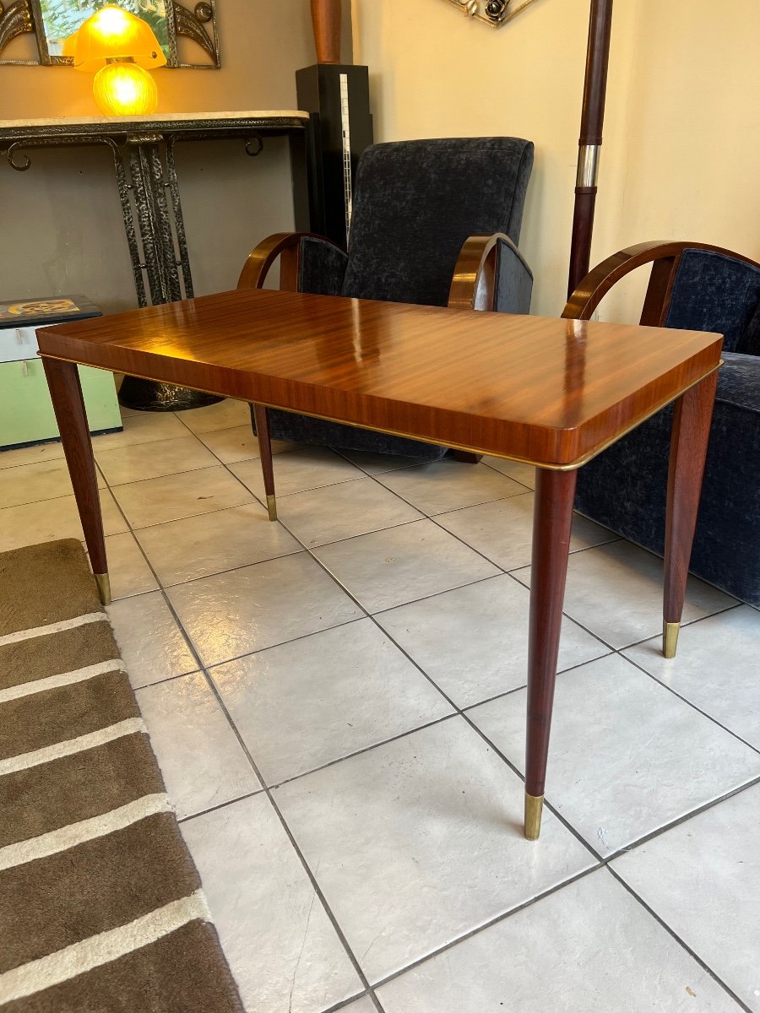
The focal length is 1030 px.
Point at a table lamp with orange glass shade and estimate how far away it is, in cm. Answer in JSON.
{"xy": [117, 60], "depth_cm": 324.8}
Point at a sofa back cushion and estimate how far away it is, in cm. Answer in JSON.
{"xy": [431, 212], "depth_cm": 286.4}
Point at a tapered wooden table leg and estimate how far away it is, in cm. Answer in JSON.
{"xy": [543, 629], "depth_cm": 149.3}
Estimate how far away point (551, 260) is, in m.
2.98
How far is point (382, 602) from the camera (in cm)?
216.8
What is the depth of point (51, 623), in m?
2.13
